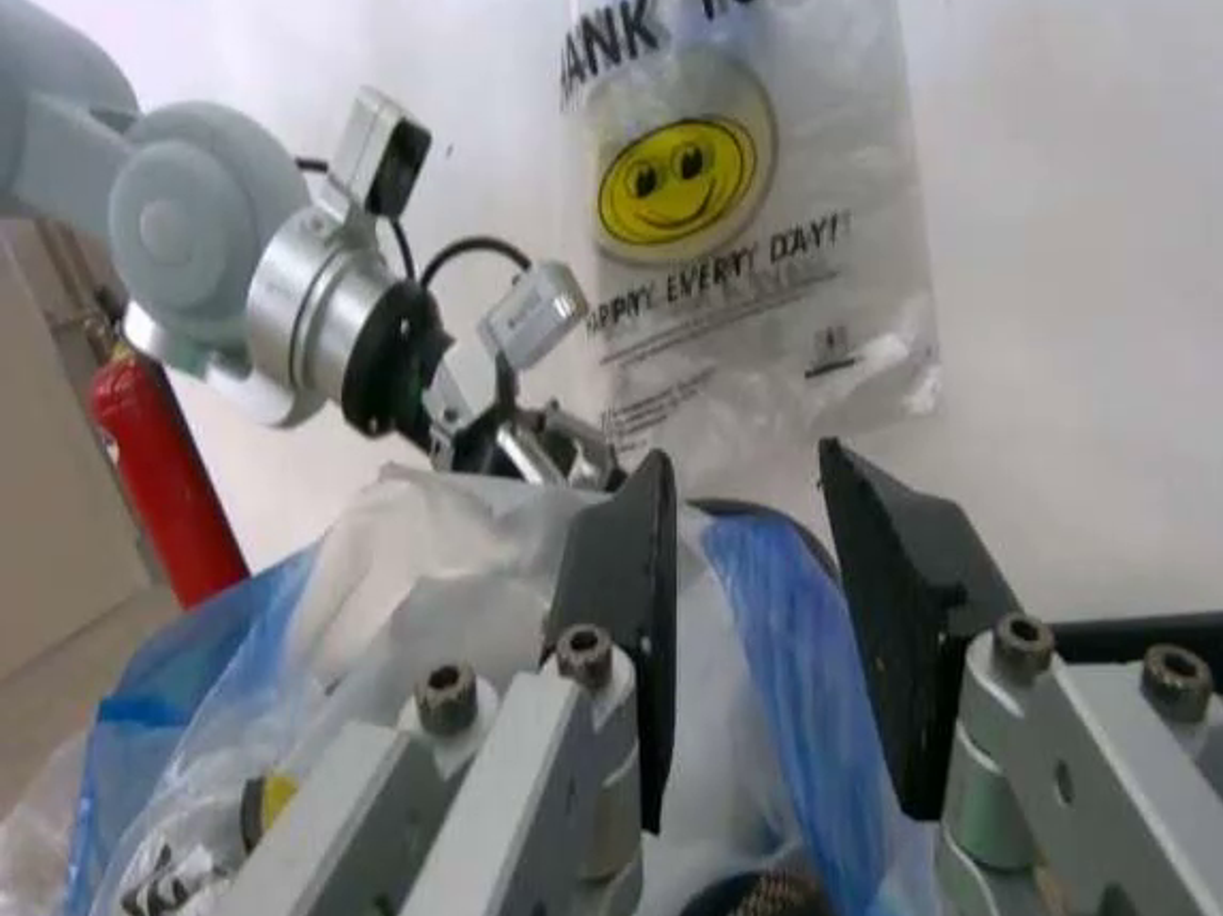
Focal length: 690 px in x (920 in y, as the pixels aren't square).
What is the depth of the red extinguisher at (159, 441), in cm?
93.4
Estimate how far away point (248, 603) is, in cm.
29.6
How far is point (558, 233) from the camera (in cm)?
59.4
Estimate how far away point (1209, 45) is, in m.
0.390
